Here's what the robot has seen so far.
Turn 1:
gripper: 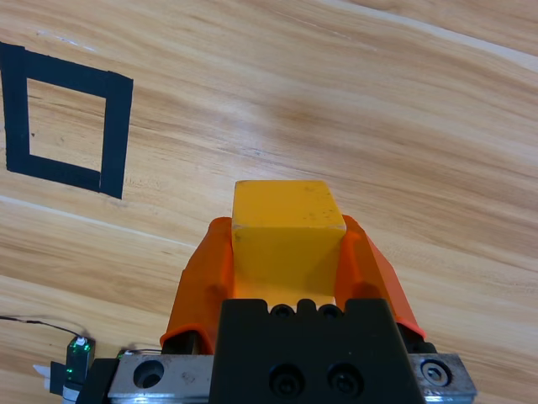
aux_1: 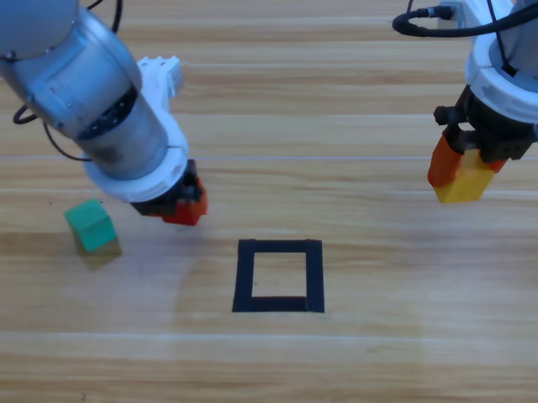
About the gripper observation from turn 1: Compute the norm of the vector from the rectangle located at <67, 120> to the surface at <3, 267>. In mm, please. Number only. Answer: 177
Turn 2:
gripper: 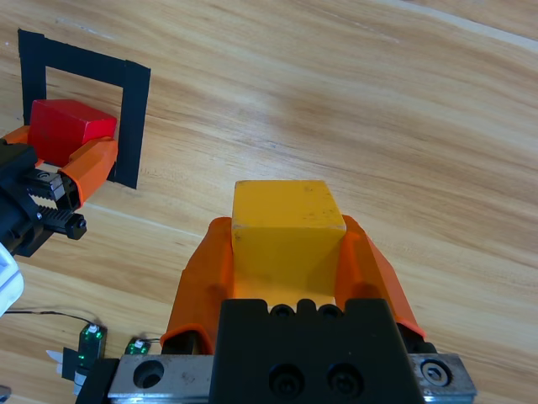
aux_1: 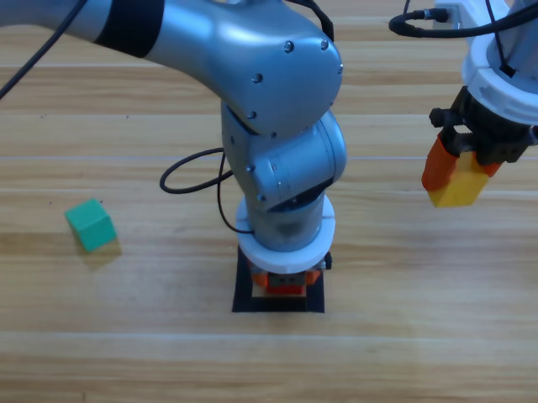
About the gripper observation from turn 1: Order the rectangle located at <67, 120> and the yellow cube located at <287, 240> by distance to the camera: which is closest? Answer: yellow cube
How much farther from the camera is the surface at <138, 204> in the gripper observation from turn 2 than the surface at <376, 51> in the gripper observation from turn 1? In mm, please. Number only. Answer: 64
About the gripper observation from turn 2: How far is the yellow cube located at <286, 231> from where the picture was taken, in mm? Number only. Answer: 121
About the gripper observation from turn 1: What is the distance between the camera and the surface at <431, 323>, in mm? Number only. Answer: 325
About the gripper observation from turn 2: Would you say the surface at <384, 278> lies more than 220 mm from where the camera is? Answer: No
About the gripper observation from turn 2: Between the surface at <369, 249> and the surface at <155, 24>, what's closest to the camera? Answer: surface at <369, 249>
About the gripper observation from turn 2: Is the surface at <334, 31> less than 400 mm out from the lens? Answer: Yes
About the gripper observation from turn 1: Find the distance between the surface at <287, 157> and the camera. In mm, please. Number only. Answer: 266
